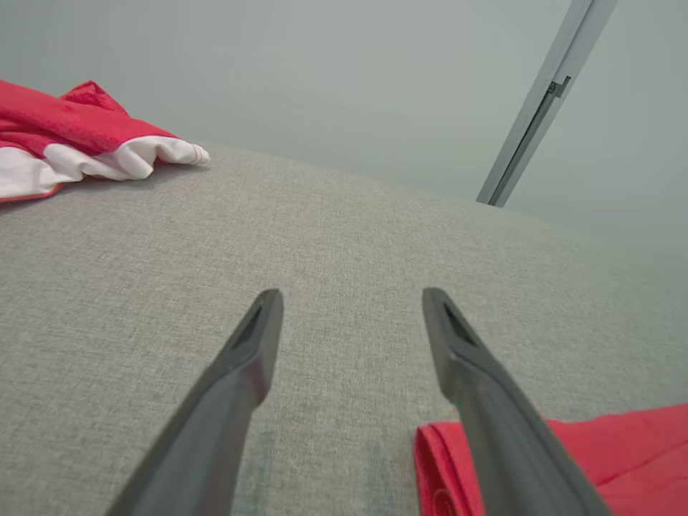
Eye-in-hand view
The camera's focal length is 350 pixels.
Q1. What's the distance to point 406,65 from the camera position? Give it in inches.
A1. The camera is 23.1 in from point 406,65.

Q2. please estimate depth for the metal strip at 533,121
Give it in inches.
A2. 25.2 in from the camera.

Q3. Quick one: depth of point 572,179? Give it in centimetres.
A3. Roughly 68.6 cm.

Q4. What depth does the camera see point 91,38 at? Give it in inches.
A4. Approximately 23.0 in.

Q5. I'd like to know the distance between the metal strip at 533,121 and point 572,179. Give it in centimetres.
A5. Roughly 15.2 cm.

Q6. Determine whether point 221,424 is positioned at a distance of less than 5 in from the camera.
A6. Yes.

